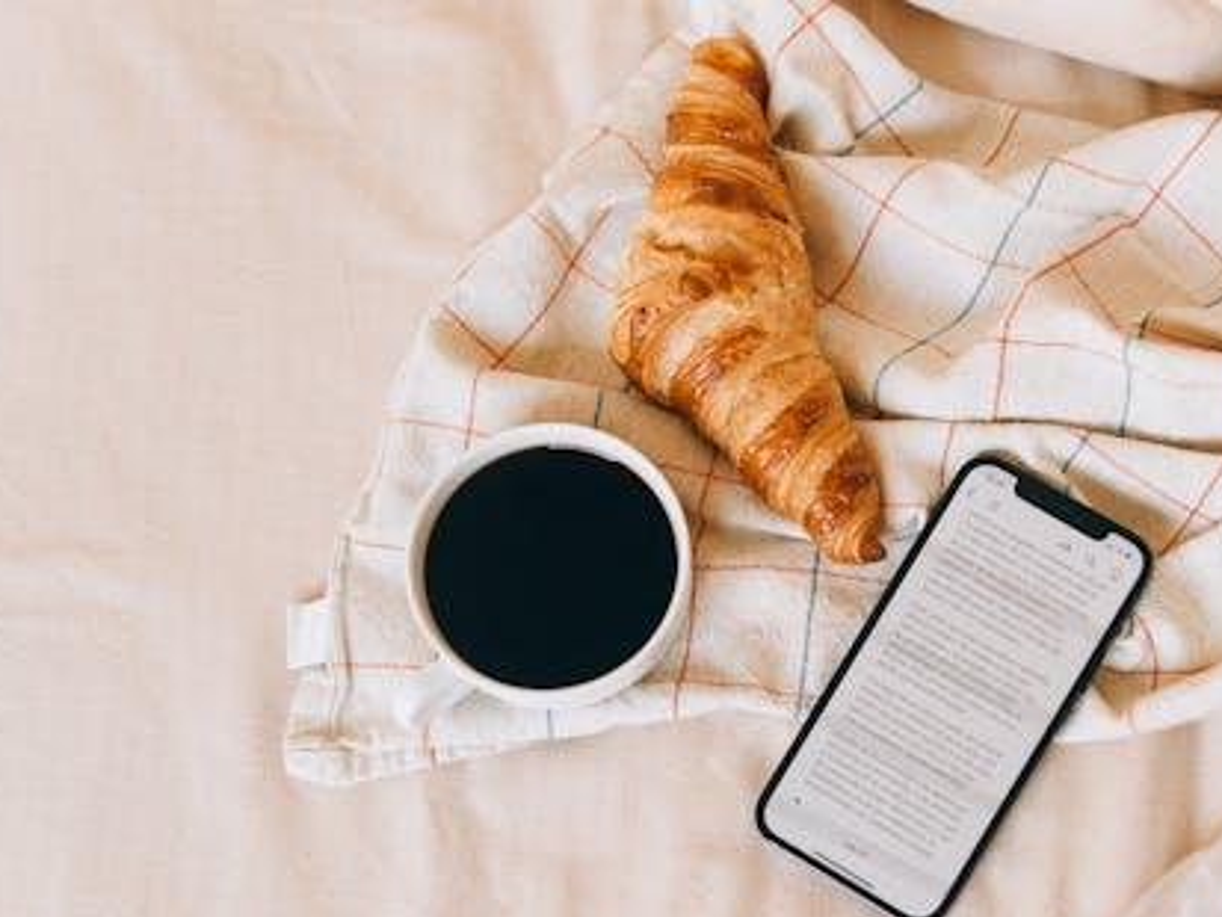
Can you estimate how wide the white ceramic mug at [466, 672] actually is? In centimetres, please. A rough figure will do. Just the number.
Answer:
9
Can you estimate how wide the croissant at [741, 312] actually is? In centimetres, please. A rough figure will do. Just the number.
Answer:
7
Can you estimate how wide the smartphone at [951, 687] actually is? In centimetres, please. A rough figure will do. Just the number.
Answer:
7
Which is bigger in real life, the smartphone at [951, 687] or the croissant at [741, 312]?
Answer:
croissant
